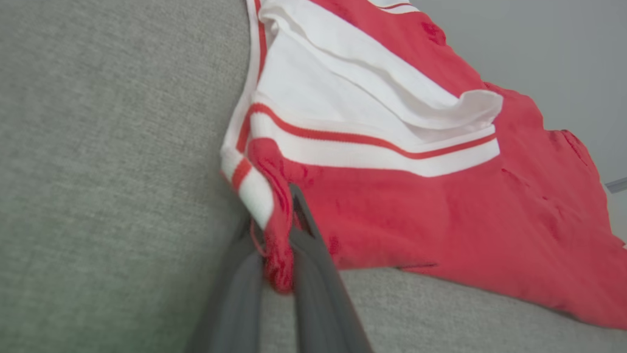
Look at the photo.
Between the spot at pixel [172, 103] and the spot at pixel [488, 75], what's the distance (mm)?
761 mm
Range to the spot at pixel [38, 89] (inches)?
3.1 in
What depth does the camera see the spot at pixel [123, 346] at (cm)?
7.0 cm
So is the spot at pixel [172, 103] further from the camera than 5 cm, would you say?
yes
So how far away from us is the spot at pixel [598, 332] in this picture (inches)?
8.3 in
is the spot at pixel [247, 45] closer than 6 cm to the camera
no
